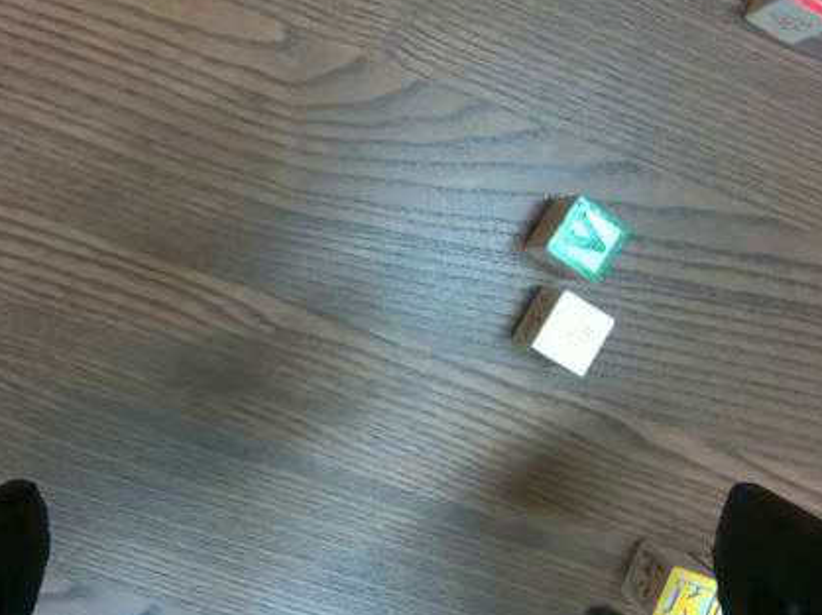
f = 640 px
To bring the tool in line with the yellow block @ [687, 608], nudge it right.
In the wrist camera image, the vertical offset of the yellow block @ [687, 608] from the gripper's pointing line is 196 millimeters down.
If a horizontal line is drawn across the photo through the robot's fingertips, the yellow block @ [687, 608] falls below it.
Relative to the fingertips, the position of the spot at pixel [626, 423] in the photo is higher.
